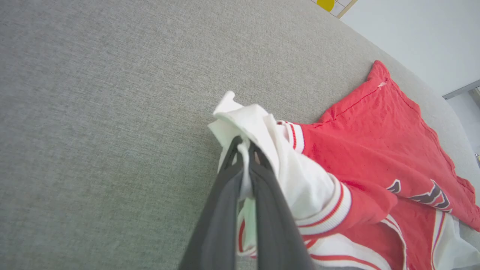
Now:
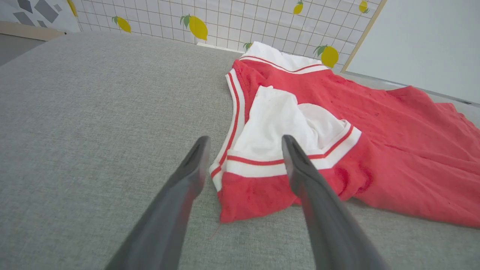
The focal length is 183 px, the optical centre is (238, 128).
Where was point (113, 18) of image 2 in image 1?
out of view
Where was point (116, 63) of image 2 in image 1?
out of view
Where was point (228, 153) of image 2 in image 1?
moved
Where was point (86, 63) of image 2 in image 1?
out of view
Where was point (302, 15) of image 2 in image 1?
out of view
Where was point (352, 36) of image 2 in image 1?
out of view
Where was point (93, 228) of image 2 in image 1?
[69, 70]
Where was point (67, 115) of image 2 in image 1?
out of view
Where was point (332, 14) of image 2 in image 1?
out of view
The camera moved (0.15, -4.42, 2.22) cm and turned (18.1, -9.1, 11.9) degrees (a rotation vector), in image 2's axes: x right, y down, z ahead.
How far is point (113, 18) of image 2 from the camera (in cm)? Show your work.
In image 1: out of view, so can't triangulate
Depth ≈ 79.5 cm
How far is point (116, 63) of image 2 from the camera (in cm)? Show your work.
In image 1: out of view, so can't triangulate
Depth ≈ 26.2 cm
